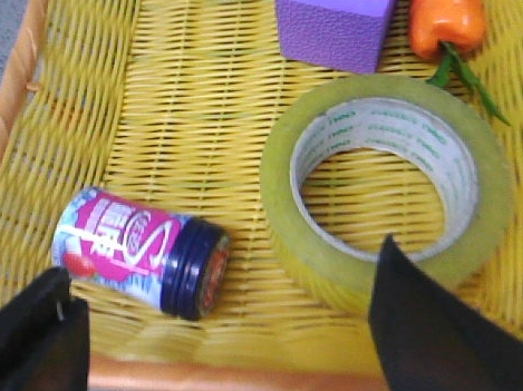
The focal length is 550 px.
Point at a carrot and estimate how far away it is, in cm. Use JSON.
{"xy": [448, 26], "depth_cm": 29.9}
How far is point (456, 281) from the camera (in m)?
0.229
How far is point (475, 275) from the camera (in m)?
0.272
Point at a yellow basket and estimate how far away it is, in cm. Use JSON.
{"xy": [148, 81], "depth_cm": 36.1}
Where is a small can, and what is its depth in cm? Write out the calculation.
Position in the image: (162, 256)
Endpoints: (57, 227), (220, 277)
Size in the image = √((220 - 57)² + (277 - 227)²) = 170 px
Real size ≈ 8.3 cm
Depth = focal length × real size / size in the image = 550 × 8.3 / 170 = 26.9 cm
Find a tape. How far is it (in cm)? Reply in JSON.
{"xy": [404, 117], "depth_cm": 27.5}
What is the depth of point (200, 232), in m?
0.258
